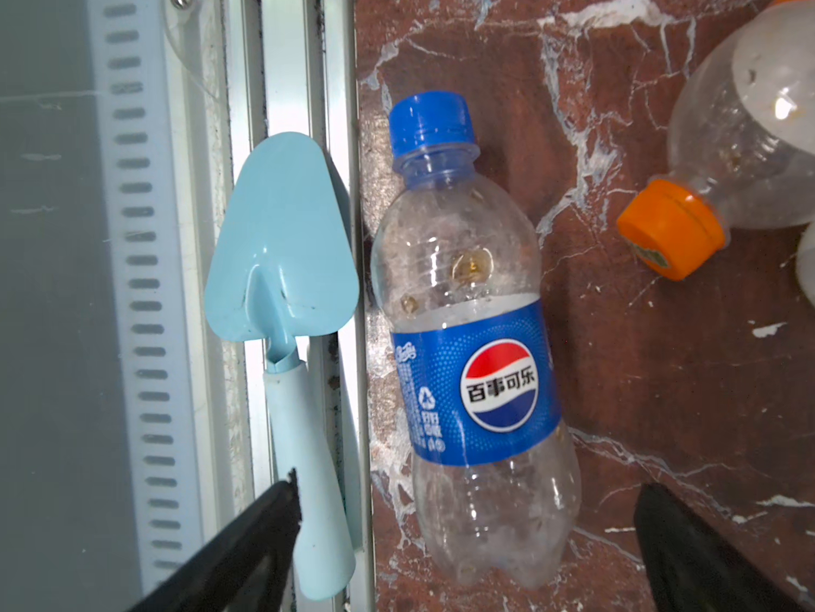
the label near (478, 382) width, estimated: 2.0 in.
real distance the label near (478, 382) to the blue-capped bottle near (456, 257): 1.5 in.
